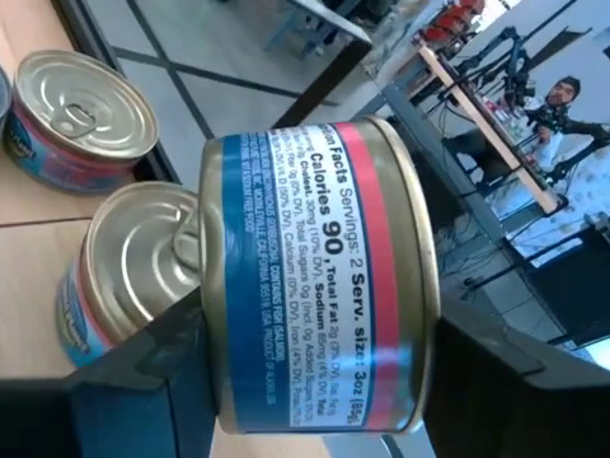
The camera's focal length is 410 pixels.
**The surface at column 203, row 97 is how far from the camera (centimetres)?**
216.2 centimetres

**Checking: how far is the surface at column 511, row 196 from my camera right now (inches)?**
112.8 inches

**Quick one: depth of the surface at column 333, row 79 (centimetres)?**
20.3 centimetres

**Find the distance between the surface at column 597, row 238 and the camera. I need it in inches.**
104.9 inches

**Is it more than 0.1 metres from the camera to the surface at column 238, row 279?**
nope

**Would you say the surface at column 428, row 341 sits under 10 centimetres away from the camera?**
yep

